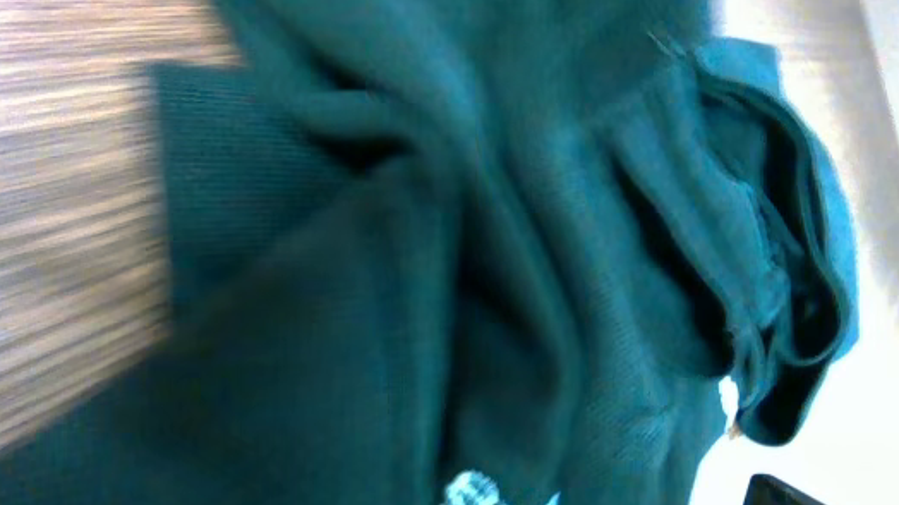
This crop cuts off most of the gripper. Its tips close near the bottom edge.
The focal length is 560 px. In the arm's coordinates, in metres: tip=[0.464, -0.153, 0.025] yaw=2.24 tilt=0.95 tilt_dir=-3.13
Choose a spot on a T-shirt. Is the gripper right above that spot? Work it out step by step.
T-shirt: at (506, 222)
Spot straight below the gripper: (386, 489)
Error right in the picture ~ 0.031 m
Error up in the picture ~ 0.066 m
Picture right, in the arm's axes = (cos(yaw), sin(yaw)) = (cos(2.24), sin(2.24)) = (-0.620, 0.784)
Picture up, in the arm's axes = (-sin(yaw), cos(yaw)) = (-0.784, -0.620)
Move = error right * picture right + error up * picture up = 0.031 * (-0.620, 0.784) + 0.066 * (-0.784, -0.620) = (-0.071, -0.017) m
Goal = tip + move = (0.464, -0.153) + (-0.071, -0.017) = (0.393, -0.170) m
Length of the move = sqrt((-0.071)**2 + (-0.017)**2) = 0.073 m
Lined up (within 0.02 m)? 0.073 >= 0.02, so no
